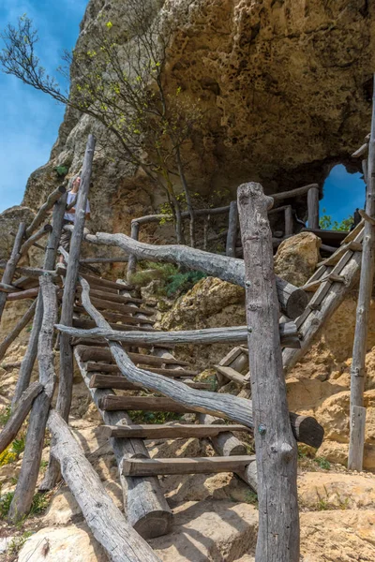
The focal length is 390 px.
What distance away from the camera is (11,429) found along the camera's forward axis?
158 inches

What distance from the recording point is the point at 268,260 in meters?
2.29

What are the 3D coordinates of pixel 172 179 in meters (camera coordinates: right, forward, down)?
(-0.41, 11.00, -2.85)

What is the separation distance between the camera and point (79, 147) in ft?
38.2

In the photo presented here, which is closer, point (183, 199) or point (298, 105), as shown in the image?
point (298, 105)

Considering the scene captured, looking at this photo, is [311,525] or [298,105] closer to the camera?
[311,525]

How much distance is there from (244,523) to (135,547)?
41.4 inches

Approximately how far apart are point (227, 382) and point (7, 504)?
3040 millimetres

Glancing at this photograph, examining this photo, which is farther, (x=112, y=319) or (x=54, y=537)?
(x=112, y=319)

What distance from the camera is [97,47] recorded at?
11523 mm

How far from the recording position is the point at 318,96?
8.86m

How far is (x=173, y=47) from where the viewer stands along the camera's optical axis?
29.1ft

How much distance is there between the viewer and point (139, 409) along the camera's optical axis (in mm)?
3877

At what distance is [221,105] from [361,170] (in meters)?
4.87

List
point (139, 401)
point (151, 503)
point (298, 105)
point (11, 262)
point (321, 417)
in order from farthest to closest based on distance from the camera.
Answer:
1. point (298, 105)
2. point (11, 262)
3. point (321, 417)
4. point (139, 401)
5. point (151, 503)

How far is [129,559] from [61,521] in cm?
155

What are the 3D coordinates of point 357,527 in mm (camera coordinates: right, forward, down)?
(1316, 3033, 1910)

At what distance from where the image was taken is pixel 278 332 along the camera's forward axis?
2.18 meters

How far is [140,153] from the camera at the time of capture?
10.3 metres

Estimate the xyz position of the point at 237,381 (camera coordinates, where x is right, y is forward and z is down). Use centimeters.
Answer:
(66, 512, 132)

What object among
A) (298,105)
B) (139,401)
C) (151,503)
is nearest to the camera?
(151,503)

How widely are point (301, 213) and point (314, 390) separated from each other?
8.04m

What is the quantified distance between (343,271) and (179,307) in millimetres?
2816
